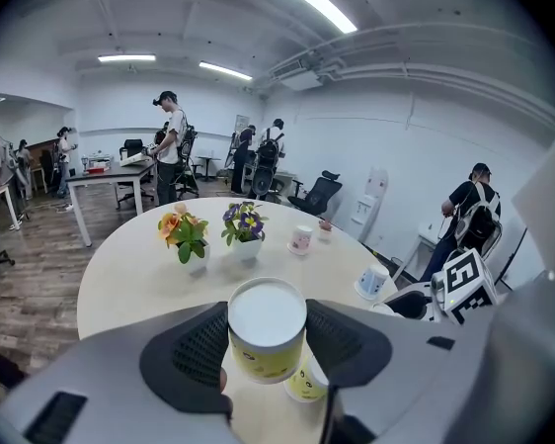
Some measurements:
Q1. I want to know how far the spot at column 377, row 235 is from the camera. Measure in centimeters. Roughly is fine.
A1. 217 cm.

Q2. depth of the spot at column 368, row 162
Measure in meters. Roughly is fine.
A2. About 2.22 m.

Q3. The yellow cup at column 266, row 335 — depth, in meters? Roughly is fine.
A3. Depth: 0.07 m.

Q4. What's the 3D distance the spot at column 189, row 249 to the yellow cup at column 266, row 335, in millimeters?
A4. Just about 242 mm.

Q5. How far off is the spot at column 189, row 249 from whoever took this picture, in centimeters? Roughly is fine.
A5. 25 cm, roughly.

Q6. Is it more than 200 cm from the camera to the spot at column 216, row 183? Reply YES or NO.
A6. YES.

